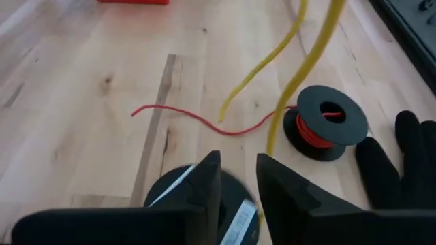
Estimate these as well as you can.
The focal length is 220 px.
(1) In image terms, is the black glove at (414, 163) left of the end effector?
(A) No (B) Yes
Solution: (A)
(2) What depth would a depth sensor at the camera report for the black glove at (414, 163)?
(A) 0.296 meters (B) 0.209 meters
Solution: (B)
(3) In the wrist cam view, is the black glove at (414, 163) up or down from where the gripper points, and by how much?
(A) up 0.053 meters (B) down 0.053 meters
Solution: (B)
